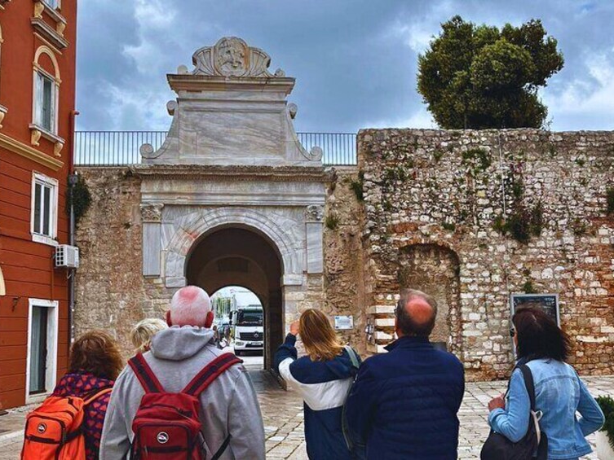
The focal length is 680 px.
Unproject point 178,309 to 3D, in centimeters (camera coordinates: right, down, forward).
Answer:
(-61, 38, 326)

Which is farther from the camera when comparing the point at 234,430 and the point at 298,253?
the point at 298,253

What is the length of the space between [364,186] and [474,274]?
2940 millimetres

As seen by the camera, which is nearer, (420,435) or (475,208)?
(420,435)

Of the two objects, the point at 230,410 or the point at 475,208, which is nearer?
the point at 230,410

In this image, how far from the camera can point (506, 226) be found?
47.0ft

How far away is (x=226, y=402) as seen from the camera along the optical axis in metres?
3.08

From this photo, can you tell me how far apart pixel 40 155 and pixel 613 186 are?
11647 mm

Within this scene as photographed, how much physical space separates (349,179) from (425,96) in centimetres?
1195

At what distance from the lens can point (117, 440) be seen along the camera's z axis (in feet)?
10.4

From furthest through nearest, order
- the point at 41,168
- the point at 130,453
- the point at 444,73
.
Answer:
the point at 444,73, the point at 41,168, the point at 130,453

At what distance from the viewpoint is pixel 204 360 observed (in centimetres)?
317

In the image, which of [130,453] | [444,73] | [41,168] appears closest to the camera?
[130,453]

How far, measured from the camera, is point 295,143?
47.2ft

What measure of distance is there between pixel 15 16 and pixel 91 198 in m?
3.74

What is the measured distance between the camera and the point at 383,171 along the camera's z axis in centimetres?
1444

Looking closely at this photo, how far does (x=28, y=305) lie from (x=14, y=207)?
5.90 feet

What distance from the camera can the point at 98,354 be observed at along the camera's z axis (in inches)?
150

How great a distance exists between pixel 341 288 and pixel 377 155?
9.56ft

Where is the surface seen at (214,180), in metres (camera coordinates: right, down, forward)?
(-1.90, -1.03, 14.16)

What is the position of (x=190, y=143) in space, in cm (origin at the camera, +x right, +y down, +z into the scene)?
(-242, -179, 1420)

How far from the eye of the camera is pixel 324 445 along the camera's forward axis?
408cm

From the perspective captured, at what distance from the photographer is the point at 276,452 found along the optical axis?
301 inches
